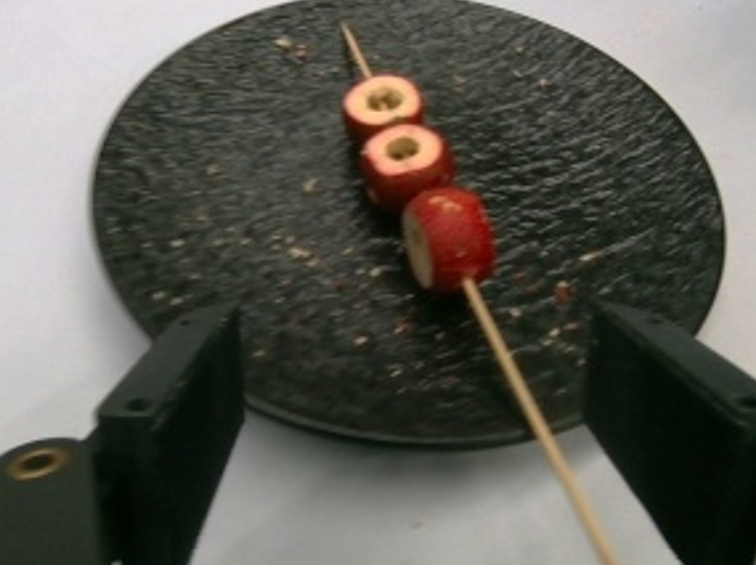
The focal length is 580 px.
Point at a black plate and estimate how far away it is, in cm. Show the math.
Position in the image: (218, 192)
Edges: (95, 167), (721, 271)
Size in the image = sqrt((721 - 95)**2 + (271 - 167)**2) = 635 px
Actual size ~ 19.8 cm
Depth = focal length * actual size / size in the image = 580 * 19.8 / 635 = 18.1 cm
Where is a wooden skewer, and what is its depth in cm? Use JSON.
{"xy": [534, 417], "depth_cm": 14.3}
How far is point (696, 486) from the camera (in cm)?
7.5
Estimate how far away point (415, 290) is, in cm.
18.1
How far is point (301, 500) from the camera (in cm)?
15.3
